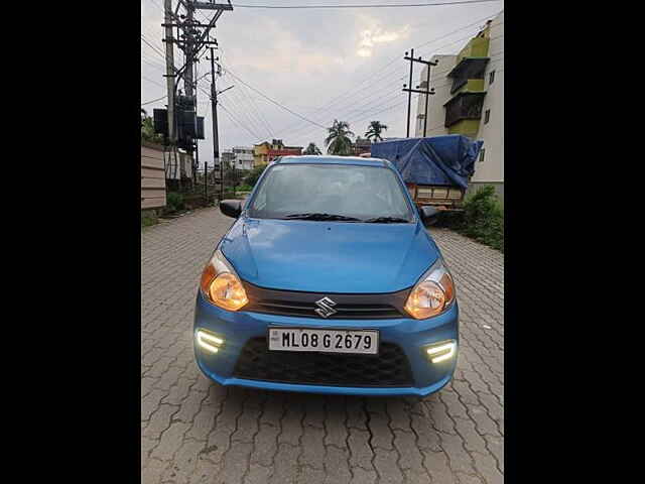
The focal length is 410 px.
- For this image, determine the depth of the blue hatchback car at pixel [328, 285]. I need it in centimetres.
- 208.3 cm
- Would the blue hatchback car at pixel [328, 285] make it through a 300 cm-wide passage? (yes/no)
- yes
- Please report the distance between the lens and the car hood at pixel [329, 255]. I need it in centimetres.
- 230.2 cm
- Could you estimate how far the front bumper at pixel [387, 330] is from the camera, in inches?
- 80.0 in
